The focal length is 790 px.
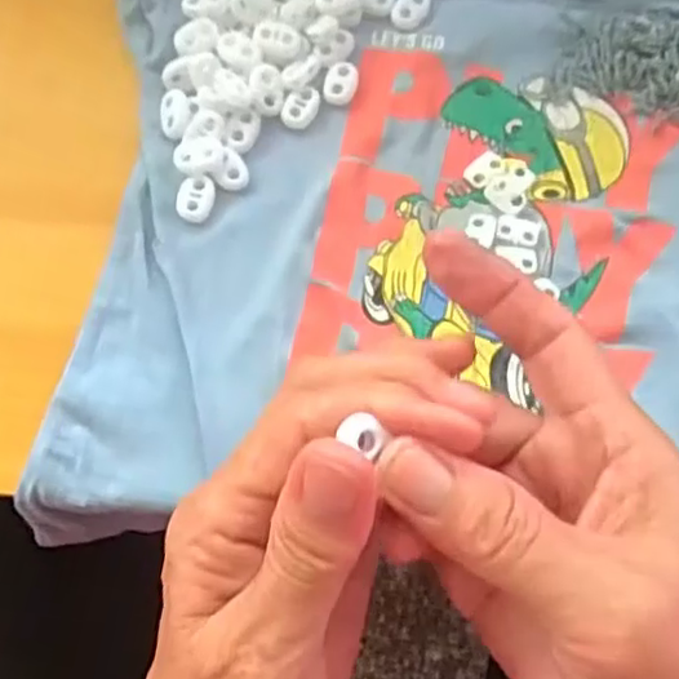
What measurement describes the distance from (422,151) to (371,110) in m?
0.031

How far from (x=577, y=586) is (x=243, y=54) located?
281 millimetres

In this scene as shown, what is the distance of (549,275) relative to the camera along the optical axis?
34.3 cm

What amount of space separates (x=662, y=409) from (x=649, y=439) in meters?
0.133

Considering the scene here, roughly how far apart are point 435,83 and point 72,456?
0.767 ft

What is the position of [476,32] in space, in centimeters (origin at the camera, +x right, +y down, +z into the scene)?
(6.7, -14.9, 38.2)

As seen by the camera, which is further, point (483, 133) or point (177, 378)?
point (483, 133)

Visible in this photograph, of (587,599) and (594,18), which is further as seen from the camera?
(594,18)

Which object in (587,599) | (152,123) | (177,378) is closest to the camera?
(587,599)

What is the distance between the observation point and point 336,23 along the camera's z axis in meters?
0.374

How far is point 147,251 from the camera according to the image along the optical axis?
0.339 metres

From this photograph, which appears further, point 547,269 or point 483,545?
point 547,269

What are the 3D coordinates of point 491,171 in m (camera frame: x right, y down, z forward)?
(0.069, -0.076, 0.357)

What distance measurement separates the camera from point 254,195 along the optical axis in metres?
0.353

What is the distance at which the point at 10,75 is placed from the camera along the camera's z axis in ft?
1.229

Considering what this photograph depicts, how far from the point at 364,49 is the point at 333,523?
10.59 inches

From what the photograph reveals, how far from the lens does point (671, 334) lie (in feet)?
1.080

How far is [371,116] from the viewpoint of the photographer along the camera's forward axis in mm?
364

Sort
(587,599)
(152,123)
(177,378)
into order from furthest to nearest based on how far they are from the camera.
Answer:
1. (152,123)
2. (177,378)
3. (587,599)

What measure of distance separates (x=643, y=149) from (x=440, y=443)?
0.768 ft

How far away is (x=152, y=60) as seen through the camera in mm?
367

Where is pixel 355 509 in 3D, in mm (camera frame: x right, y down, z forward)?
(4, 39, 181)

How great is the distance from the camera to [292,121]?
361mm
